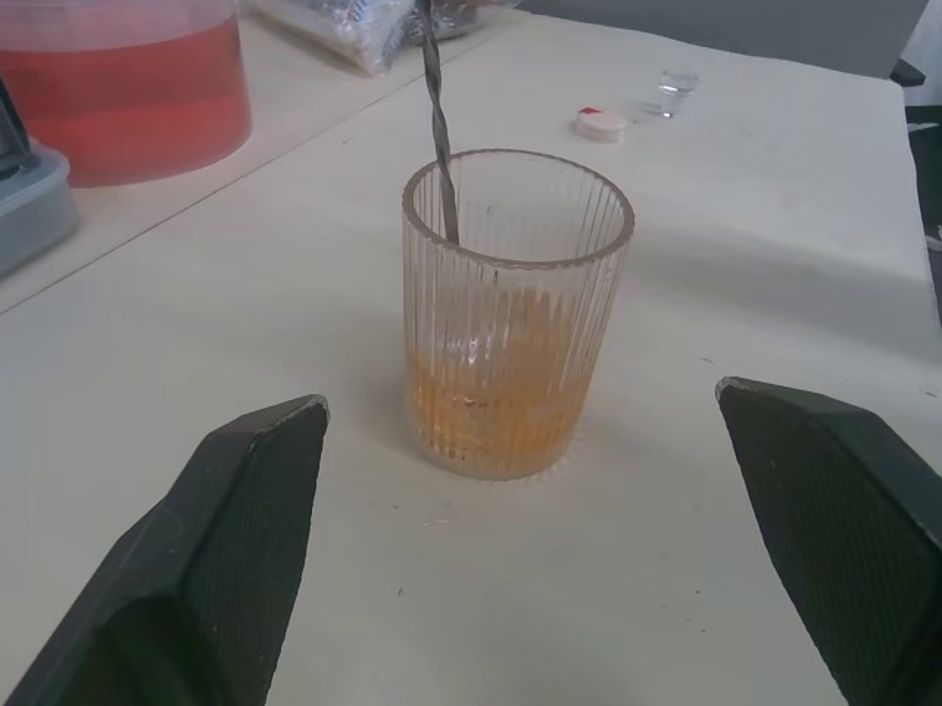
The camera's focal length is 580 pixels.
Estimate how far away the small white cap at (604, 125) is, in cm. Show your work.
True size ~ 3.5 cm
Endpoints: (576, 121), (624, 129)
Size in pixels = sqrt((624 - 576)**2 + (129 - 121)**2) = 49 px
Distance from the camera = focal length * true size / size in pixels = 580 * 3.5 / 49 = 41.4 cm
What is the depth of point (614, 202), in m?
0.18
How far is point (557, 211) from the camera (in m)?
0.20
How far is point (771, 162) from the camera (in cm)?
40.8
